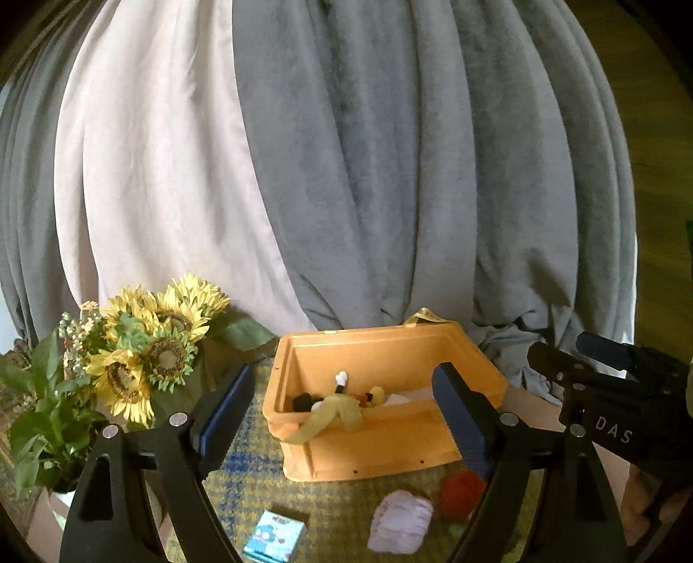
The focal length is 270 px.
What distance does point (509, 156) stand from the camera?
32.2cm

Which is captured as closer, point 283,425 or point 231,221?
point 283,425

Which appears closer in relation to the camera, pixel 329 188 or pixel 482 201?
pixel 329 188

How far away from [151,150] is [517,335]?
2.554 ft

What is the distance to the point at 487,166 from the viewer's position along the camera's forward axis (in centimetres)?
37.0

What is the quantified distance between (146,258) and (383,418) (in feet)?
1.407

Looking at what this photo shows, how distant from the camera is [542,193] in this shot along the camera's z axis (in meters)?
0.305

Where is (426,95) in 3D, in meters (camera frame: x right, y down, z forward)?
(0.120, -0.287, 0.292)

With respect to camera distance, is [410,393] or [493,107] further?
[410,393]

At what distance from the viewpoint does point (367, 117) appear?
0.306 m

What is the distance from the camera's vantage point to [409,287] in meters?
0.439

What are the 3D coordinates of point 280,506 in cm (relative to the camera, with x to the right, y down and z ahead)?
(-8.3, 27.7, 25.8)

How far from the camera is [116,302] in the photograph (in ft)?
0.871

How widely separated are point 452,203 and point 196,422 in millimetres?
387

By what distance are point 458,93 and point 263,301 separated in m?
0.461

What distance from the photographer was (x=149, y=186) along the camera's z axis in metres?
0.331

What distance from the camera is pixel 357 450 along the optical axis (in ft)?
0.957

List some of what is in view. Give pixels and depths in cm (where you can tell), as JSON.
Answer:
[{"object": "yellow-green cloth", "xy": [334, 416], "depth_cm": 25.0}, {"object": "Mickey Mouse plush", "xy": [312, 401]}, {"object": "orange bin", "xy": [381, 455], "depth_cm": 30.1}, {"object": "sunflower bouquet", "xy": [147, 347], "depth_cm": 22.9}, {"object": "small blue-white box", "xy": [275, 535]}]
